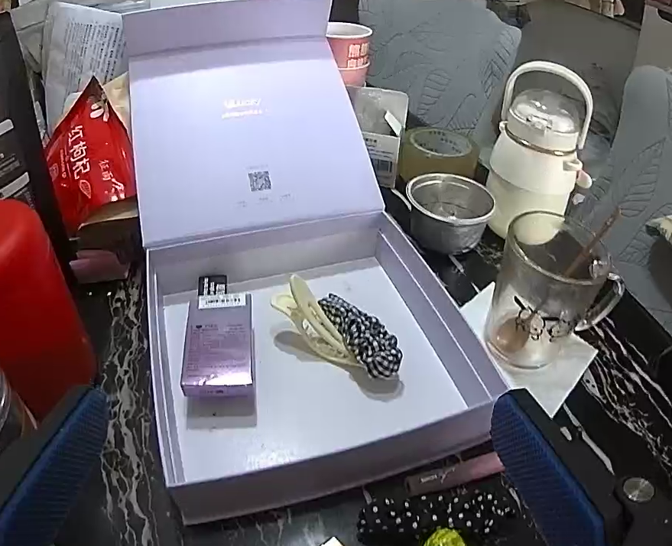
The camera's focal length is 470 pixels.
the point at column 289, row 477 depth (from camera) (millimetres) ... 250
deeper object, the point at column 167, row 147 vs the point at column 465, row 4 ... point at column 465, row 4
camera range to the point at column 177, row 430 (millimetres) ... 305
